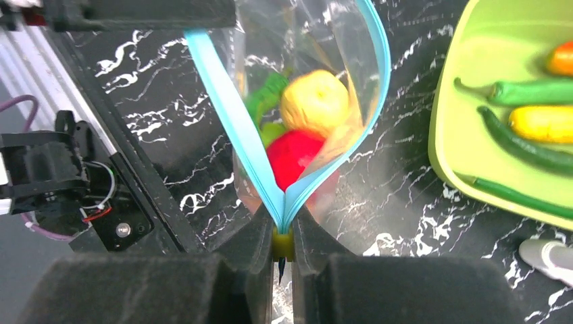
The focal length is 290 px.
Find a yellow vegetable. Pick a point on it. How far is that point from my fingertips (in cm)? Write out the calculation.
Where the fingertips would meet: at (283, 202), depth ≈ 14.9 cm
Yellow vegetable: at (542, 123), depth ≈ 36.7 cm
Forward = object depth − fingertip depth = 36.7 − 14.9 = 21.8 cm
Right of the fingertips ≈ 32.5 cm
Down from the fingertips ≈ -7.2 cm
Total distance = √(forward² + right² + down²) = √(21.8² + 32.5² + (-7.2)²) = 39.8 cm
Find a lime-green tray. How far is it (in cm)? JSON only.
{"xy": [510, 30], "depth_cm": 40.8}
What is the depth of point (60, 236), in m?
0.411
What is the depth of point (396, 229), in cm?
39.5
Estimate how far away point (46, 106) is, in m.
0.446
